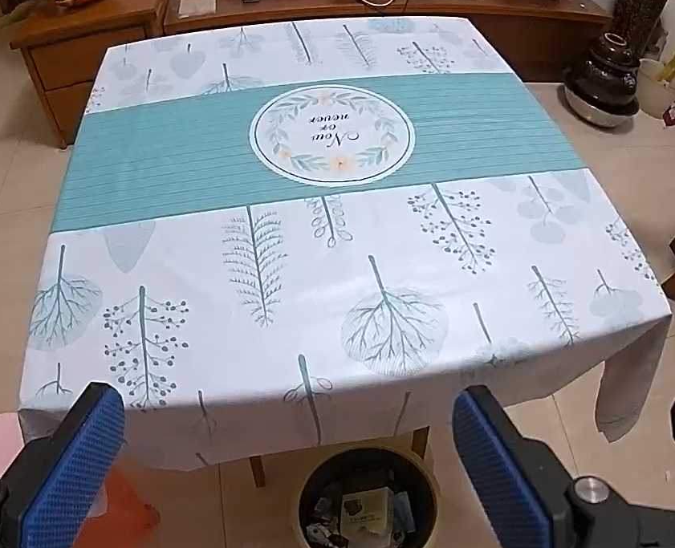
Looking at this photo, what's the depth of the worktop near column 344, row 243? Roughly is fine. Tell me briefly.
Roughly 0.50 meters from the viewpoint.
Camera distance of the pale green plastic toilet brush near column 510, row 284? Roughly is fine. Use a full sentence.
I'd need a view that shows the pale green plastic toilet brush, and this one doesn't.
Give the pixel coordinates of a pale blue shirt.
I'd need a view that shows the pale blue shirt, and this one doesn't.
Give the pixel coordinates of a filled trash bin.
column 368, row 513
